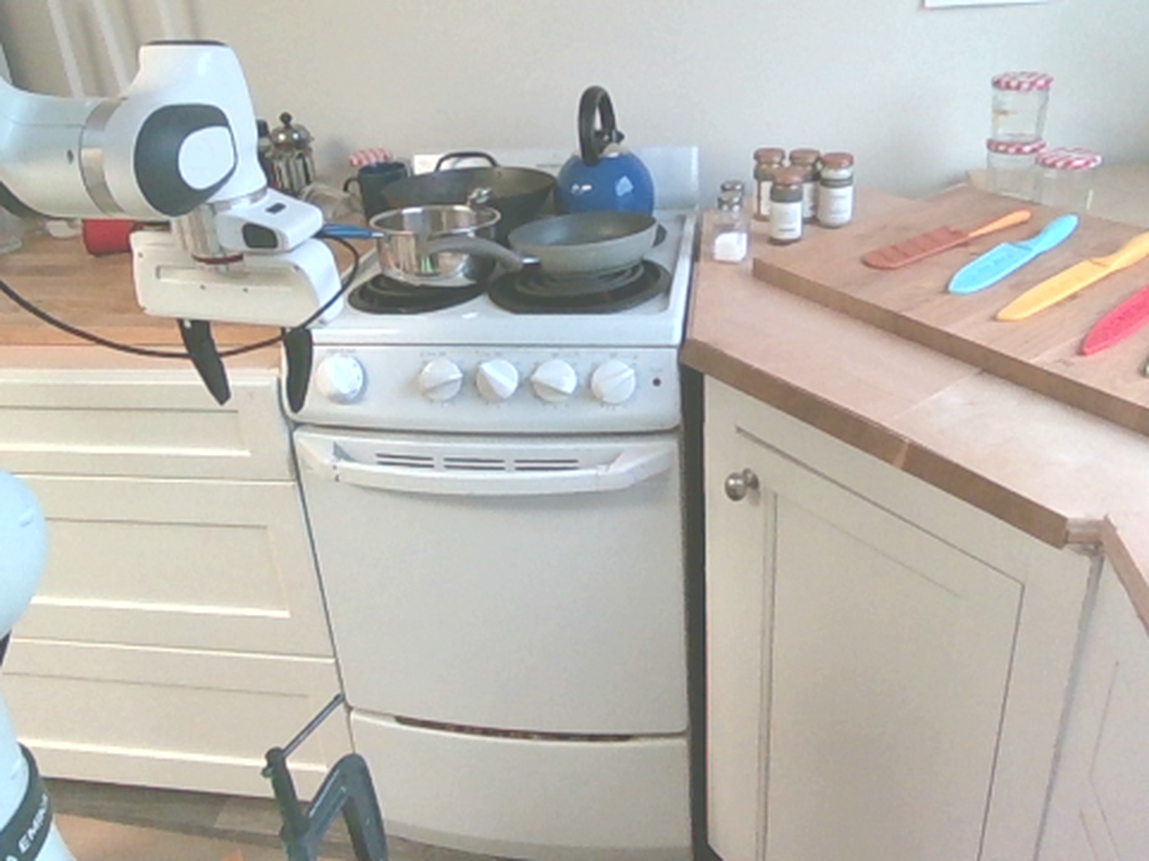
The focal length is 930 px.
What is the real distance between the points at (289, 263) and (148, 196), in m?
0.144
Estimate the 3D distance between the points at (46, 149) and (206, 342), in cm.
25.7
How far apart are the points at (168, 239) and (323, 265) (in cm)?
15.2
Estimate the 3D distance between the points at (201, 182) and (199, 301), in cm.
18.2
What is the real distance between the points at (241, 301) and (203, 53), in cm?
22.4
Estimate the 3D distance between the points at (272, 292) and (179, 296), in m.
0.104
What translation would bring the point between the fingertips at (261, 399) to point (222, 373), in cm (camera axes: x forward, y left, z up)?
0.3, 3.9, 2.6
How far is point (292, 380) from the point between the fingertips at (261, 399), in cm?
6.0
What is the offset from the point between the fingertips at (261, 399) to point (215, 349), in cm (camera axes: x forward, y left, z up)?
-1.1, 4.1, 5.0
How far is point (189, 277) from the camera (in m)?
0.865
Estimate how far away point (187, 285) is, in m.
0.869
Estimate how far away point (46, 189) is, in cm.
71.0
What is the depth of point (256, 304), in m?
0.854
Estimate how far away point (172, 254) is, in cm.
85.8
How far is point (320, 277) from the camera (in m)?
0.834
